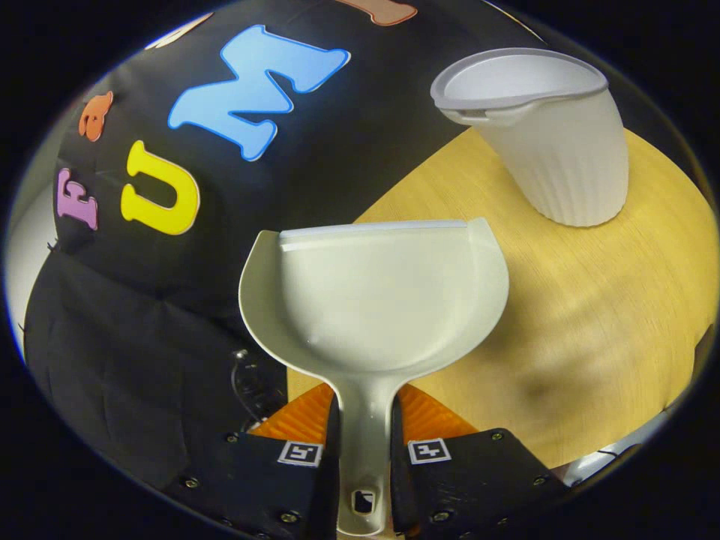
Please report the distance between the lens and the surface at x=169, y=180. [cm] Format: JSON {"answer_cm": 36.8}
how far apart the surface at x=203, y=255 and the surface at x=169, y=180
[cm] Format: JSON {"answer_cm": 27.8}
How much distance separates the camera from the surface at x=534, y=343, in cm? Format: JSON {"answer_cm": 25.0}
Camera-to-surface at x=203, y=255 range, in cm? Format: JSON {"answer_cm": 58.0}
What is the distance between the camera and the surface at x=250, y=196, in cm? Format: JSON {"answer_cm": 48.8}
Estimate the camera's range to the surface at x=501, y=329. [cm] Format: JSON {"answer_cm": 29.8}
Camera distance of the surface at x=461, y=352, in cm? Format: JSON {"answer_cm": 12.5}
